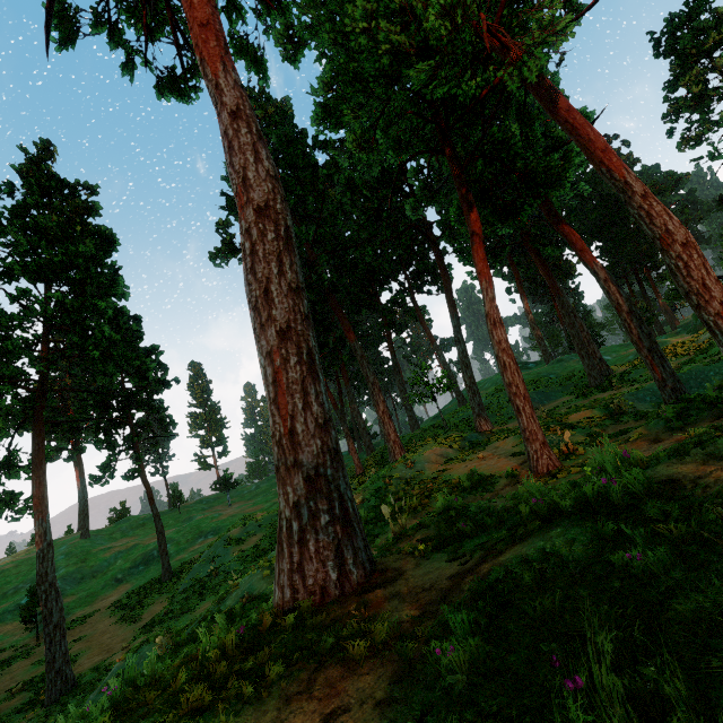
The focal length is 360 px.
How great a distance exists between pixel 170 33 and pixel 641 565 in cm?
2332

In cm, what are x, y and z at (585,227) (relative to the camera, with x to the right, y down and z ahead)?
(3978, -2375, 6412)

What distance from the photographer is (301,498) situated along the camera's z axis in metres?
5.40

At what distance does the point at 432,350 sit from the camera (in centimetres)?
7875

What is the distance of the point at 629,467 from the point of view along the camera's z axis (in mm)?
4602

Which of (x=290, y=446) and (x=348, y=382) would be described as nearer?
(x=290, y=446)

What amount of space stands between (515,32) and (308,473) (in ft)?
48.2

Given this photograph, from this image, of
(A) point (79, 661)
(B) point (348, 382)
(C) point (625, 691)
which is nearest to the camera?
(C) point (625, 691)

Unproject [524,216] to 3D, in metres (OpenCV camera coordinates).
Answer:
(6.17, -5.49, 13.66)

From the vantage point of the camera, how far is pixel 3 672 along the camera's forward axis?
2083cm

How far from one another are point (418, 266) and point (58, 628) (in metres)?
41.5

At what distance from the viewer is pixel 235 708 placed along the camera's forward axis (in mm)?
3633

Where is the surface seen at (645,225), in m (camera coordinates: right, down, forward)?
(6.42, -3.08, 8.17)

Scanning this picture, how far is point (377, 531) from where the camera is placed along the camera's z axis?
36.9ft

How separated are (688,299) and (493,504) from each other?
20.2ft

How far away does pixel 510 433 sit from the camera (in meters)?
19.5

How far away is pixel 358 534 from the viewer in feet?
17.9

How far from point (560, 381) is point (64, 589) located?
160 feet

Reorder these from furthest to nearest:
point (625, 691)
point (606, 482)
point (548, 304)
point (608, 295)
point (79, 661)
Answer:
1. point (548, 304)
2. point (79, 661)
3. point (608, 295)
4. point (606, 482)
5. point (625, 691)

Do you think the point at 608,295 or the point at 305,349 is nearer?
the point at 305,349

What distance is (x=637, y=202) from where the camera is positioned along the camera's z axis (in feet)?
26.9

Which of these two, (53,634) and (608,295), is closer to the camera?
(608,295)

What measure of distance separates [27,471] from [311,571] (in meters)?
23.6
